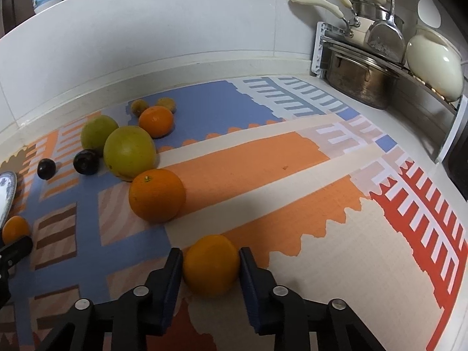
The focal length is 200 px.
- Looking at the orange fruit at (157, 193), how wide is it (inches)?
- 1.6 inches.
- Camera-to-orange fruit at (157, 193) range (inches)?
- 5.1 inches.
